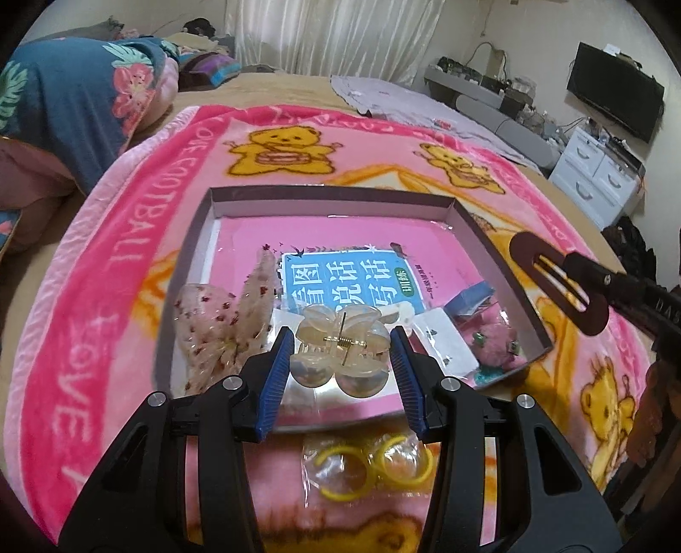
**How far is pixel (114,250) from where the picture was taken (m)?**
0.210

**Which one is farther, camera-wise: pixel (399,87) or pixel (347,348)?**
pixel (399,87)

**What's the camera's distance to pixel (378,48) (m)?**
1.886

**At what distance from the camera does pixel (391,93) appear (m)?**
1.117

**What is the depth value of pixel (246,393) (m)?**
0.074

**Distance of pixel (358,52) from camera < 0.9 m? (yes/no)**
No.

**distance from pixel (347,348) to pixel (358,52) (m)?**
2.818

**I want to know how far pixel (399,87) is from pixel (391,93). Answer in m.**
0.350

